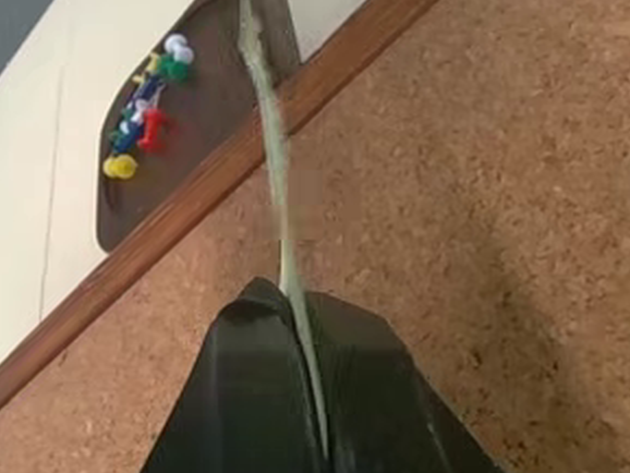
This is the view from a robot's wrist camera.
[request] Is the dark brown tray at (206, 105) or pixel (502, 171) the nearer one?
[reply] Pixel (502, 171) is the nearer one.
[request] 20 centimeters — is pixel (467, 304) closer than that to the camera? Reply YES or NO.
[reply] YES
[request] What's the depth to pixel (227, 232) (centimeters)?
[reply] Pixel (227, 232) sits about 21.6 centimeters away.
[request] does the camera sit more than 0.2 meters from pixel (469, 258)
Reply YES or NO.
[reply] NO
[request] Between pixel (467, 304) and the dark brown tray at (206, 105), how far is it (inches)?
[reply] About 5.5 inches.
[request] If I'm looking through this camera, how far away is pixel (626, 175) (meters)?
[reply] Pixel (626, 175) sits about 0.134 meters away.
